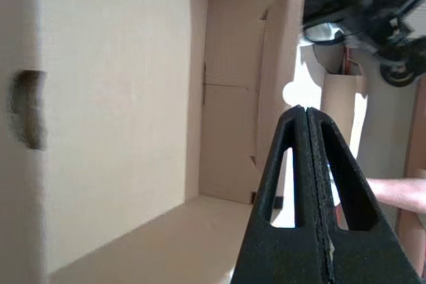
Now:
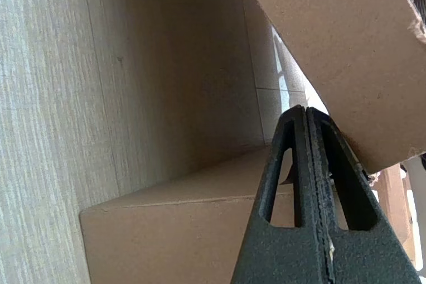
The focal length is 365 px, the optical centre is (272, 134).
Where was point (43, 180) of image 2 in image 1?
out of view
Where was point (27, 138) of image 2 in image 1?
out of view
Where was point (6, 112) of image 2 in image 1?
out of view
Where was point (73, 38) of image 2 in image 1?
out of view
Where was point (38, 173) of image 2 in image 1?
out of view
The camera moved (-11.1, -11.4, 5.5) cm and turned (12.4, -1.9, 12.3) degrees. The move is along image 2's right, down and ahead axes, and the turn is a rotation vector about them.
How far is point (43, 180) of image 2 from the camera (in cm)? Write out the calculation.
Same point in image 1: out of view, so can't triangulate
Estimated depth ≈ 14.5 cm
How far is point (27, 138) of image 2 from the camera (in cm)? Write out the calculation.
Same point in image 1: out of view, so can't triangulate
Estimated depth ≈ 14.1 cm
